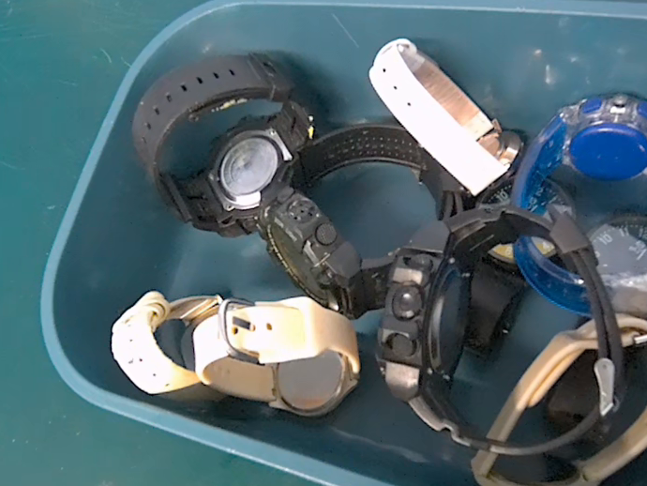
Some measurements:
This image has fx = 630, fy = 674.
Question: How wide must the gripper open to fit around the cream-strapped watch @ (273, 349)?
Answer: 3.5 cm, roughly.

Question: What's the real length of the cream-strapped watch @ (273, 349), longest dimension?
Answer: My estimate is 9.0 cm.

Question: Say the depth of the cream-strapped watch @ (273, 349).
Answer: 21.6 cm.

